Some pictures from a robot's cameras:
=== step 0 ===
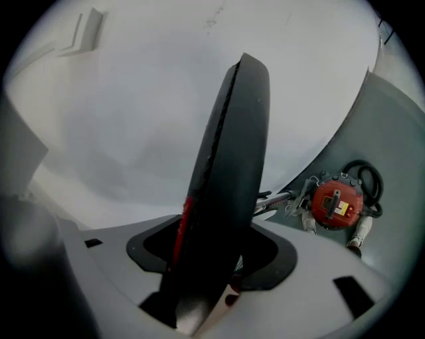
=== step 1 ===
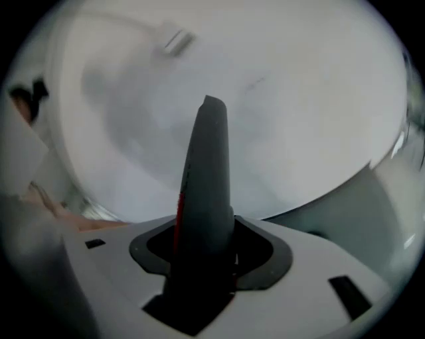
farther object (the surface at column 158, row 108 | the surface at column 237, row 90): The surface at column 158, row 108
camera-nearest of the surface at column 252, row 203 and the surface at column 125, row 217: The surface at column 252, row 203
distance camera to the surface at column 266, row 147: 37 centimetres
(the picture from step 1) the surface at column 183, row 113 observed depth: 31 centimetres
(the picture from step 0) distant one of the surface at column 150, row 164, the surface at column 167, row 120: The surface at column 150, row 164
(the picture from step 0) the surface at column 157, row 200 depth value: 46 centimetres
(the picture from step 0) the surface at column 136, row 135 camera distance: 22 centimetres
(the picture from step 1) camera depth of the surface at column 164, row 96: 27 centimetres
